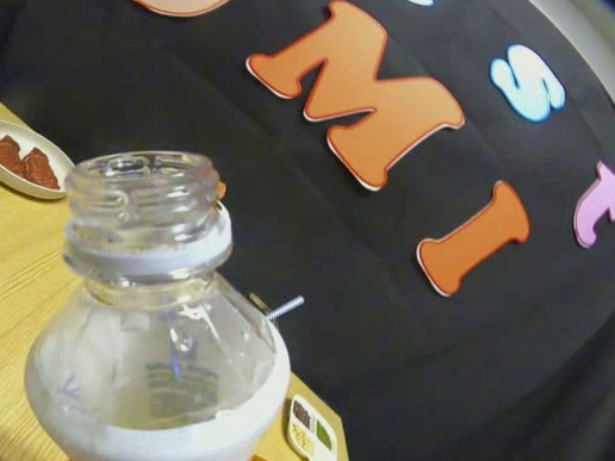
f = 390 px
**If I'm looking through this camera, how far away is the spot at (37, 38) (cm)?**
63 cm, roughly.

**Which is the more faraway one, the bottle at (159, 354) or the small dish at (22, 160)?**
Probably the small dish.

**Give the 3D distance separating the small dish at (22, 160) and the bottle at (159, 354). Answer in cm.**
roughly 66 cm

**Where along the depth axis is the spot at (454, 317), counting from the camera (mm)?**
805 mm.

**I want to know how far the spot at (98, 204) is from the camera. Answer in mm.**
I'd estimate 63 mm.

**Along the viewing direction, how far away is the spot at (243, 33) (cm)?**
Estimated at 67 cm.

